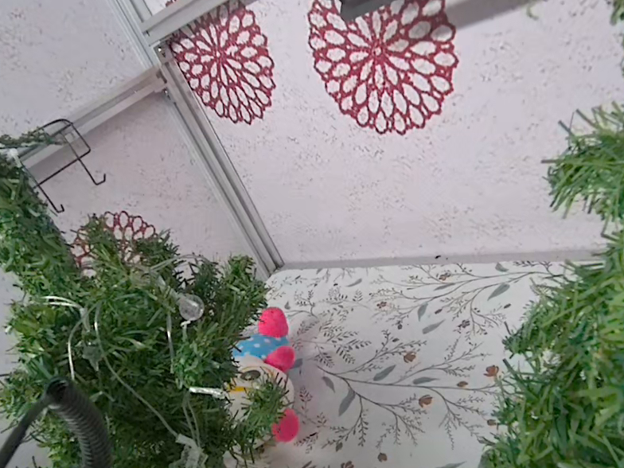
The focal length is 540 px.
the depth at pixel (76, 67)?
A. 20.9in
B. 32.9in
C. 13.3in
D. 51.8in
B

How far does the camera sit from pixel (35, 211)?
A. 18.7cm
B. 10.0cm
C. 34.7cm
C

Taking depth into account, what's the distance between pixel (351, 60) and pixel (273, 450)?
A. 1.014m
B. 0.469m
B

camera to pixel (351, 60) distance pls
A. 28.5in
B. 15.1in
A

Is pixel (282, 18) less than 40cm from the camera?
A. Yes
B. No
B

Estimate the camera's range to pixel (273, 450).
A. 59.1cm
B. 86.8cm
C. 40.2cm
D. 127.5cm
A

